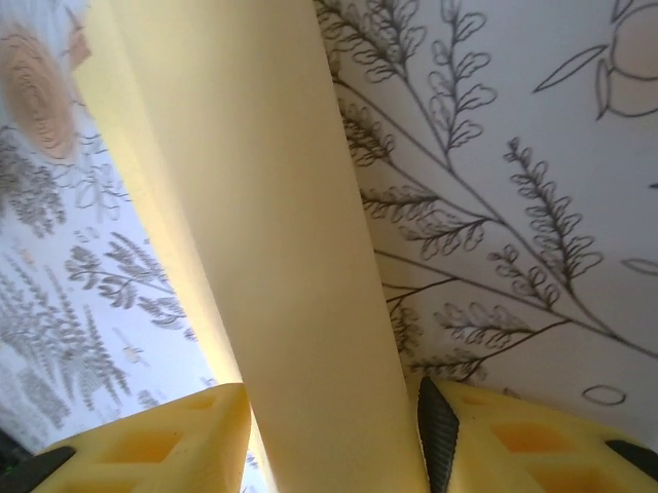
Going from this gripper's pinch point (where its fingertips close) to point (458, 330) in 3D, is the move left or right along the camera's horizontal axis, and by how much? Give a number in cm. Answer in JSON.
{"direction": "right", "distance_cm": 2.5}

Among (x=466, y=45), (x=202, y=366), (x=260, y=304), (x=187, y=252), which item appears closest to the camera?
(x=466, y=45)

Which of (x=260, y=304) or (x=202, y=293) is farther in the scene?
(x=202, y=293)

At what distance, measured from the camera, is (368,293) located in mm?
81

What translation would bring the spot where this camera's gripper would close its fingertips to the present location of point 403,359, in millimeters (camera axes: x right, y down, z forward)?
(15, -9, 0)

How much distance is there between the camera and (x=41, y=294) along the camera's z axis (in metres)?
0.199

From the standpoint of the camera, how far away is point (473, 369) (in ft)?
0.276

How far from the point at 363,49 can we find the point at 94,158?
99 mm

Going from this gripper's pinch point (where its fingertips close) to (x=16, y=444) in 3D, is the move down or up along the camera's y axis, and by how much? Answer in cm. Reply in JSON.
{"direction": "down", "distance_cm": 16.4}

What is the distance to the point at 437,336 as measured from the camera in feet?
0.281

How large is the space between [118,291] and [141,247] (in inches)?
1.32

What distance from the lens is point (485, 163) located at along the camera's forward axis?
67 mm

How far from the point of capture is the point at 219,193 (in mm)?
78

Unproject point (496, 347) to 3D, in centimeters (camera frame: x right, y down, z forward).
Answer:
(3.3, 2.0, 7.9)

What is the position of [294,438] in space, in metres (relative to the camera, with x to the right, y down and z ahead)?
(-0.009, 0.044, 0.091)

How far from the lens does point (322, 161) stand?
75 mm

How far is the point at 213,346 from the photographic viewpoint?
13.2 centimetres

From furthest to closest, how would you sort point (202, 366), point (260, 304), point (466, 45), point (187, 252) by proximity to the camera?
point (202, 366) > point (187, 252) > point (260, 304) > point (466, 45)

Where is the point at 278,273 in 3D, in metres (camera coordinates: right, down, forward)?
(-0.010, 0.005, 0.078)

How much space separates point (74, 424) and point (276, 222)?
277mm

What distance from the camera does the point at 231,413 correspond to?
0.254ft

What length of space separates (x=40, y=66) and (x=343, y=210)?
11.2 cm

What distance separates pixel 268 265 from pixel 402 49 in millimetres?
45

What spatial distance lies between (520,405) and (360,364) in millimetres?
31

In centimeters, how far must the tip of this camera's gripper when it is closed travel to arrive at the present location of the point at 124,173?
9.0

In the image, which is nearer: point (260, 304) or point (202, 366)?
point (260, 304)

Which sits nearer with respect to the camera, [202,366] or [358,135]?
[358,135]
